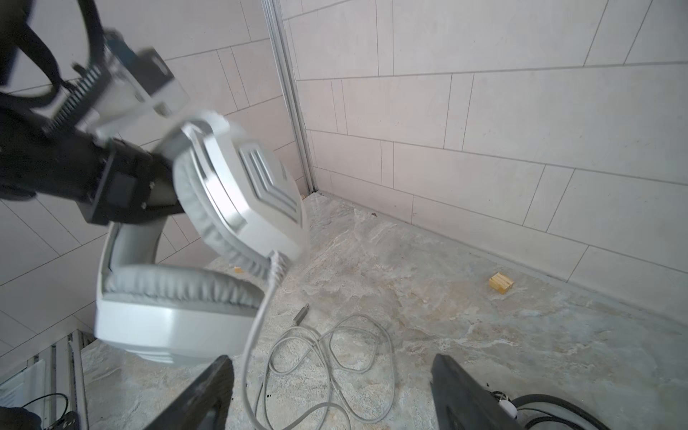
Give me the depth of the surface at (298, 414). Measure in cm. Around 36.7 centimetres
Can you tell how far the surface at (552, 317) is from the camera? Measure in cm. Around 41.0 centimetres
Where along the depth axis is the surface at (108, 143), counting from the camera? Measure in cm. Around 20.8 centimetres
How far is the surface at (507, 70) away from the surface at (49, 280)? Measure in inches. Around 37.0 inches
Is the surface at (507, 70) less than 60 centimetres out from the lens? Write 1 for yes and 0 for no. 1
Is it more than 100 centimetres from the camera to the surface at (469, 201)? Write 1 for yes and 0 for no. 0
